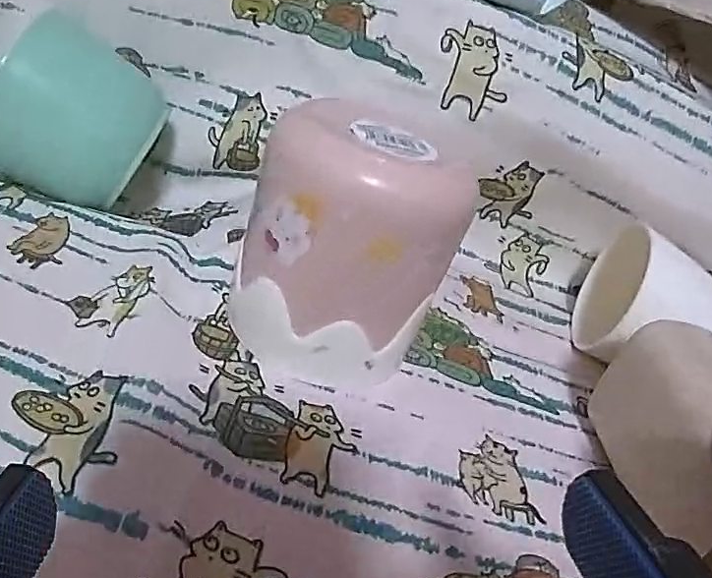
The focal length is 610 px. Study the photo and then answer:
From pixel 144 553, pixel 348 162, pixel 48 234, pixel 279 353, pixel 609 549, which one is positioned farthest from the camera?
pixel 48 234

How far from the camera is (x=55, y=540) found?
143 millimetres

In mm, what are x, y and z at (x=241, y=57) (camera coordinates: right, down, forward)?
(-62, -129, 316)

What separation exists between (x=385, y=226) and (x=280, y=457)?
8.6 centimetres

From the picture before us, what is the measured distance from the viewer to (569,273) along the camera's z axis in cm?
37.7

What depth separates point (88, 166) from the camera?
0.906 ft

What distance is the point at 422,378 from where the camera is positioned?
0.26m

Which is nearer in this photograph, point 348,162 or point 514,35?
point 348,162

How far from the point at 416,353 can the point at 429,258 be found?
0.240 ft

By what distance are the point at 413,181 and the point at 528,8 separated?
166 millimetres

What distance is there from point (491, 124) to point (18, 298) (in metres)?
0.25

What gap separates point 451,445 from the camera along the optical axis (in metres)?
0.23

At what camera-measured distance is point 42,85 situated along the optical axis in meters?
0.25

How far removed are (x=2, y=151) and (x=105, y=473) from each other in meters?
0.19

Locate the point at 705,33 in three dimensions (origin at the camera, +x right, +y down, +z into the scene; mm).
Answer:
(307, -219, 427)

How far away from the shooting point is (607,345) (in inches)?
11.67

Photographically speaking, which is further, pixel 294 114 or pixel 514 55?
pixel 514 55

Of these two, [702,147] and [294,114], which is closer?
[294,114]

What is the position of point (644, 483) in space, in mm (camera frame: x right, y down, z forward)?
(118, 77, 216)

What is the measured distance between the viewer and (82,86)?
266mm

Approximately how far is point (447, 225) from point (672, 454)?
0.408 ft

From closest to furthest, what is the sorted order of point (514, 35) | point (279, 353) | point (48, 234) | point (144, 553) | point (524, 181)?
1. point (144, 553)
2. point (279, 353)
3. point (48, 234)
4. point (514, 35)
5. point (524, 181)

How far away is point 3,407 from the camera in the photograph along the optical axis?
0.17 m
